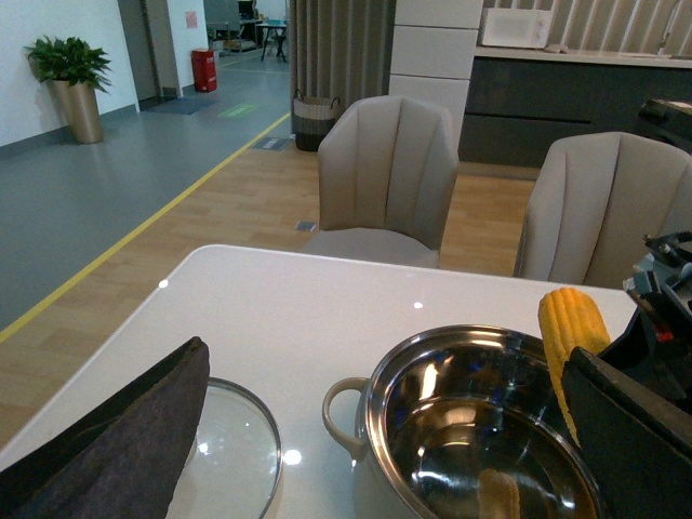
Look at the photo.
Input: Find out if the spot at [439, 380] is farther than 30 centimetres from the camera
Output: yes
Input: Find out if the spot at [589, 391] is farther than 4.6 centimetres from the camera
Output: yes
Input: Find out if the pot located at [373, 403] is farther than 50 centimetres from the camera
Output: no
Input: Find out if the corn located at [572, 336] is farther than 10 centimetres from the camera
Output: yes
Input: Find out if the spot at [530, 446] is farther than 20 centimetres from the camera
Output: yes
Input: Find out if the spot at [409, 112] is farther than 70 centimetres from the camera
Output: yes
